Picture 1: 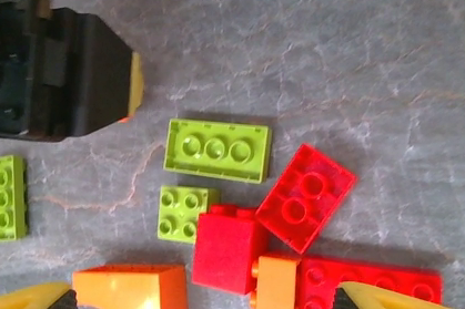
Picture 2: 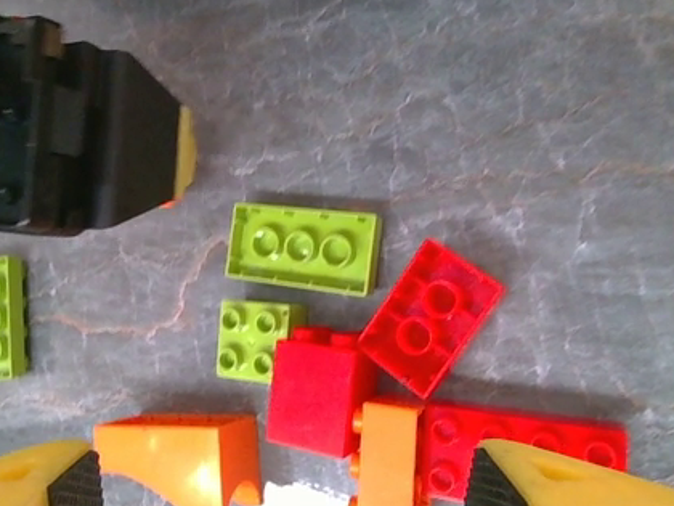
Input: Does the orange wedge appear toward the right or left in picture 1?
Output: left
